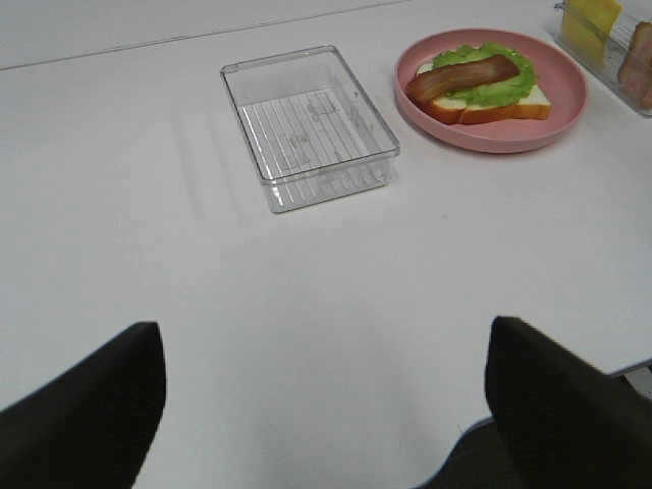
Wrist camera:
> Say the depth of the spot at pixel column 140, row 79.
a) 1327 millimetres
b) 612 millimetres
b)
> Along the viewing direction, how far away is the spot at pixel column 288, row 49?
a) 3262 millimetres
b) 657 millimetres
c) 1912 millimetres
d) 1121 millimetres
b)
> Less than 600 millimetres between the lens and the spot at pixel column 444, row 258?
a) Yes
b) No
a)
